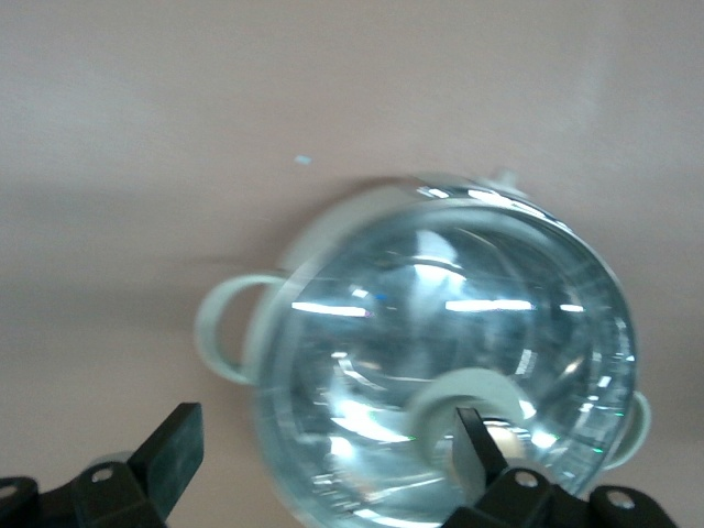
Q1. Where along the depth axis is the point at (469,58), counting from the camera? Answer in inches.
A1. 13.6 inches

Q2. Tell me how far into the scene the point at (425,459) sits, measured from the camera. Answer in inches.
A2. 8.8 inches

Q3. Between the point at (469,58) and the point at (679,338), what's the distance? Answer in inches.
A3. 13.5 inches

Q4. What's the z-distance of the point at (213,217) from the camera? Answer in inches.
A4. 13.9 inches

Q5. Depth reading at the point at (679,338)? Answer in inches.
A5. 16.6 inches

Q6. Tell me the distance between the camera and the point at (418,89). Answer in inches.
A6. 13.7 inches

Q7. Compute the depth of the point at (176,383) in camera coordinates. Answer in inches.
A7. 15.1 inches

